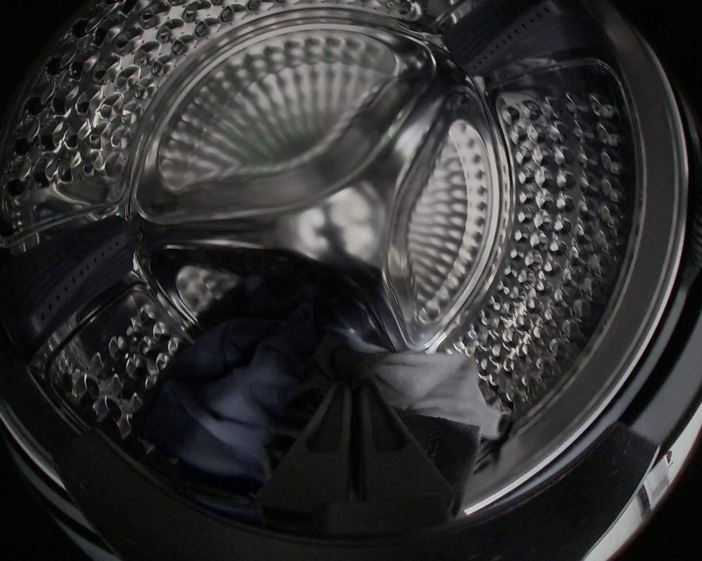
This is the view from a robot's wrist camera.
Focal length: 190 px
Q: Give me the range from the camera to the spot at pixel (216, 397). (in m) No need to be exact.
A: 0.12 m.
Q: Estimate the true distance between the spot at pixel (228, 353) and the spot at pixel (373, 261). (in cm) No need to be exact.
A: They're about 17 cm apart.
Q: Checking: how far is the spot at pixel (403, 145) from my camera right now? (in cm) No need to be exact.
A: About 15 cm.
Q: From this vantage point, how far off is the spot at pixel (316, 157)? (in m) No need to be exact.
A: It's roughly 0.15 m from the lens.
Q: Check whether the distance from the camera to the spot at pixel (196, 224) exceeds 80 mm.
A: yes
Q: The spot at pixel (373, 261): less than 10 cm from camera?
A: no
